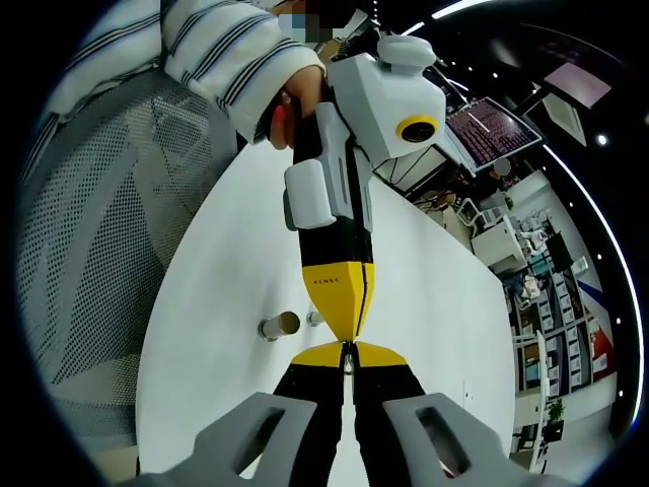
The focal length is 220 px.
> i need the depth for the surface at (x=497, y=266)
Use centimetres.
302.9
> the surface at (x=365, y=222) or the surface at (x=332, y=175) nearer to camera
surface at (x=332, y=175)
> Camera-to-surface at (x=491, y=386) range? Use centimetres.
43.0
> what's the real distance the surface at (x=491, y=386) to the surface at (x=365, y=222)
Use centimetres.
69.3
